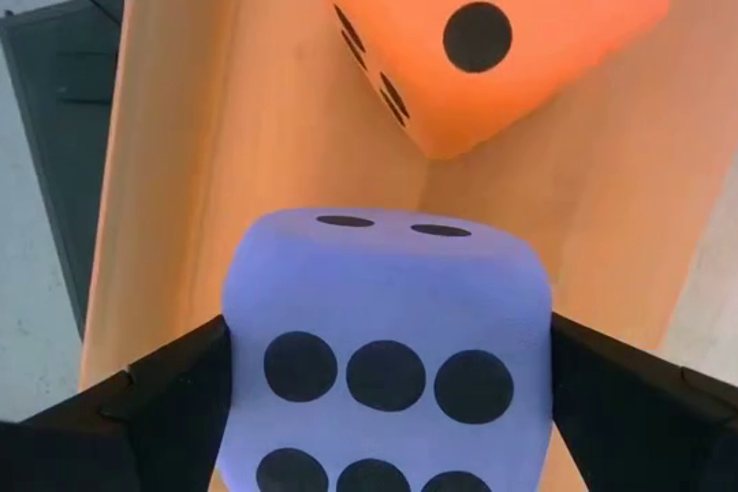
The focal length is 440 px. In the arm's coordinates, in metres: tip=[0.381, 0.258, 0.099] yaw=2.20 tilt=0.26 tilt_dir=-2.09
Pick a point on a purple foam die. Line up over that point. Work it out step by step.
Purple foam die: pixel (381, 357)
Spot straight below the gripper: (384, 327)
Offset right in the image: about 0.000 m
Offset up in the image: about 0.000 m
Image right, in the arm's axes = (cos(yaw), sin(yaw)) = (cos(2.20), sin(2.20)) = (-0.589, 0.808)
Image up, in the arm's axes = (-sin(yaw), cos(yaw)) = (-0.808, -0.589)
Move = offset right * image right + offset up * image up = 0.000 * (-0.589, 0.808) + 0.000 * (-0.808, -0.589) = (0.000, 0.000) m
New position = tip + move = (0.381, 0.258) + (0.000, 0.000) = (0.381, 0.258) m
Length of the move = sqrt(0.000^2 + 0.000^2) = 0.000 m
Lined up to begin with (within 0.02 m)? 0.000 < 0.02, so yes
